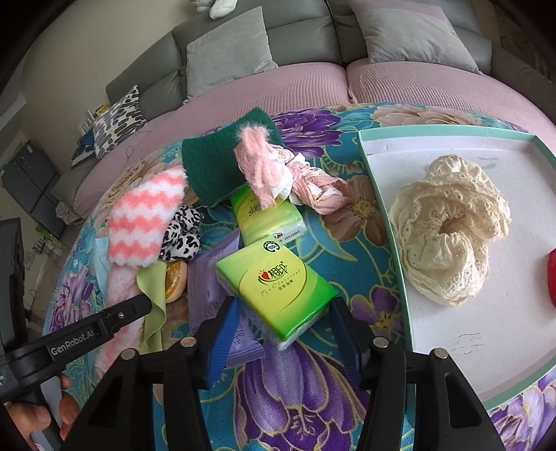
Q: What's the camera's distance to the surface at (462, 263)? Report lengths in metres. Tell me briefly.
A: Maybe 0.082m.
Q: What distance is the surface at (429, 311) from the camera at? Report lengths in metres. Tell me briefly.
A: Close to 0.102m.
Q: Tell me if the surface at (188, 257) is farther away than the surface at (171, 105).
A: No.
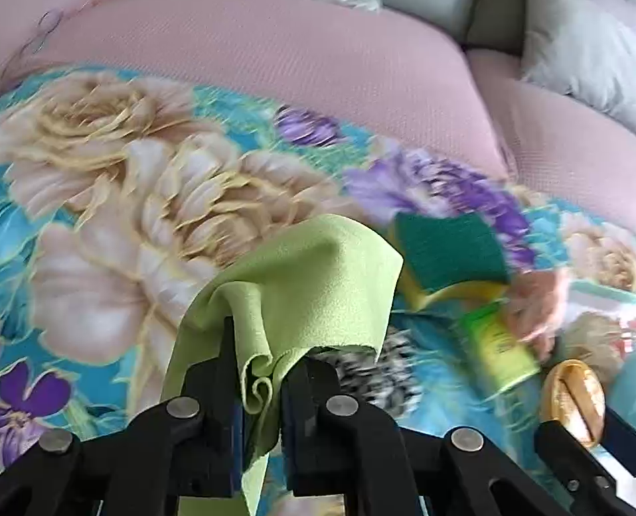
Q: What's the camera's distance to the surface at (526, 452)? Report lengths in metres. Tell me briefly.
A: Maybe 0.244m.
Q: What distance is the surface at (370, 90) from the camera at? Report lengths in metres. Tell me briefly.
A: Close to 0.489m.
Q: Tell me if the surface at (569, 220) is farther away than the surface at (333, 195).
A: Yes.
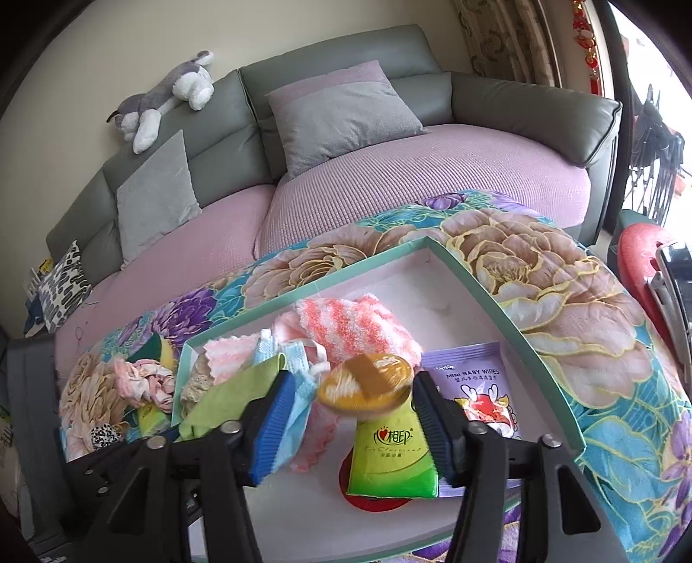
Q: What's the camera's distance to the surface at (353, 413)? Report lengths in metres. Tell me briefly.
A: Maybe 0.106m.
Q: What distance is the surface at (347, 188) from the camera at? Report lengths in metres. Tell me briefly.
A: Close to 0.476m.
Q: Tell me if the surface at (161, 147) is farther away than the surface at (398, 270).
A: Yes.
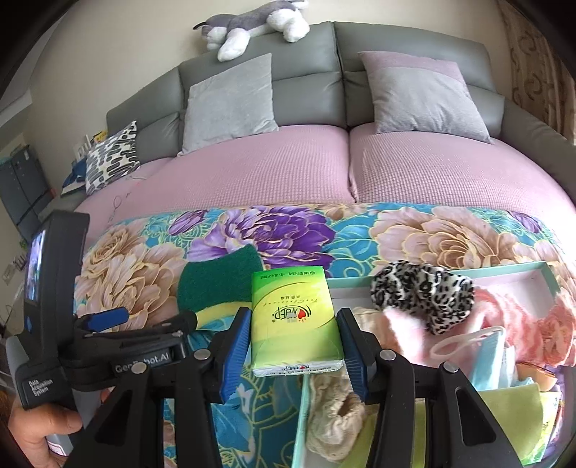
Q: What's the camera's distance to the surface at (351, 322)? Report lengths in metres. Tell me briefly.
A: Maybe 0.100m.
Q: What distance is the surface at (427, 175) from the camera at? Report lengths in metres. Tell me briefly.
A: Close to 0.344m.
Q: Tell me if the surface at (423, 116) is farther away than the surface at (352, 396).
A: Yes.
